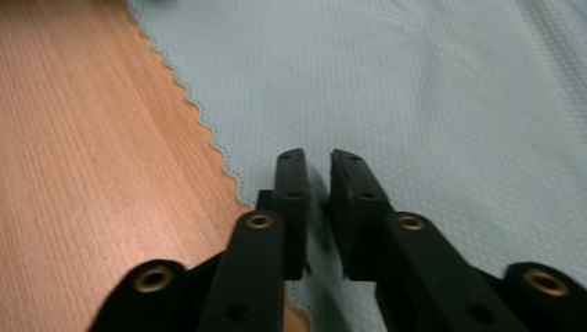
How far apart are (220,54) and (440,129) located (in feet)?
0.36

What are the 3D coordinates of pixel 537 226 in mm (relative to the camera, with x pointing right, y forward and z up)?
(88, 107, -22)

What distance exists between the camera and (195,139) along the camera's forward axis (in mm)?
126

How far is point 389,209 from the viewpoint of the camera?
0.242 ft

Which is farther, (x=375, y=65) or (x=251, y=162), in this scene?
(x=375, y=65)

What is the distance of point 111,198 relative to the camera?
0.374 feet

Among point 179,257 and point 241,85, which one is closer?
point 179,257

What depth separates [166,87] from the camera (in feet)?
0.46

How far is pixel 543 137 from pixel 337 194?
0.331 feet

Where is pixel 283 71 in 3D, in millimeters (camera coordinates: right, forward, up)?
(-5, 144, 45)

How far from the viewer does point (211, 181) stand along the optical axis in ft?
0.38

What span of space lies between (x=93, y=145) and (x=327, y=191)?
0.327 feet

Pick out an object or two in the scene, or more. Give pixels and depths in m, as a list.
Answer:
- cloth (414,83): 0.139 m

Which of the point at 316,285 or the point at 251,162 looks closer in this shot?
the point at 316,285

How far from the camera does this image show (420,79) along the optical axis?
140 millimetres

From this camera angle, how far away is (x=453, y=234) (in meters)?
0.11

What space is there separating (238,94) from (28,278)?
0.10 m

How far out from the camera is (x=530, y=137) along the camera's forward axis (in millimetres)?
125
